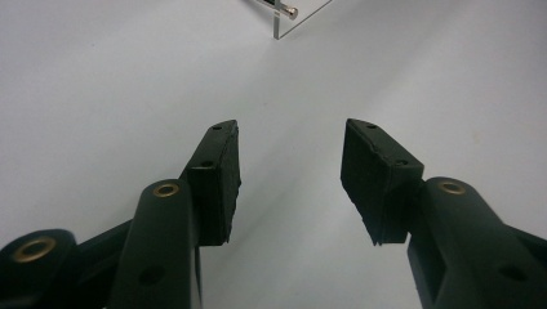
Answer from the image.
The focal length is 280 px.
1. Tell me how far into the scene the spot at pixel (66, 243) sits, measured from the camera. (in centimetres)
Estimated at 6 cm.
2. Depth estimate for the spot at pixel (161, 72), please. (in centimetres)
I'd say 18 cm.
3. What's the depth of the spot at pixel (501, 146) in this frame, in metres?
Roughly 0.20 m.
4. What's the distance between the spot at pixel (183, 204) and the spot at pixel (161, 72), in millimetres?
~136 mm
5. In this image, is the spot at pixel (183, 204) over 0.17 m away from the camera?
No.
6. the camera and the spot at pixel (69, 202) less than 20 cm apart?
Yes.
